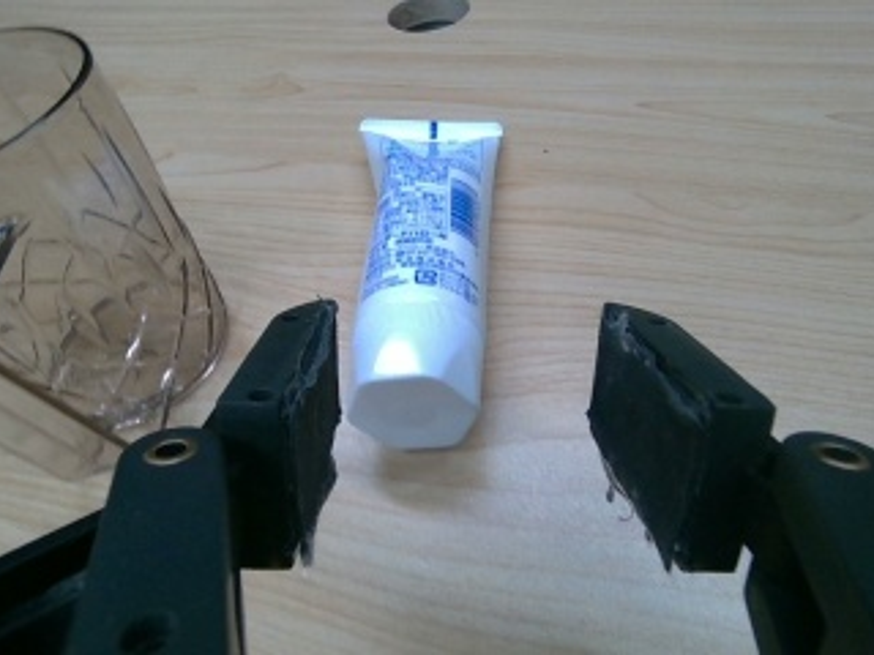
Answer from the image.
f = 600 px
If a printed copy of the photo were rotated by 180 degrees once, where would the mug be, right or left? right
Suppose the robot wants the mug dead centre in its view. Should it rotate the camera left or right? left
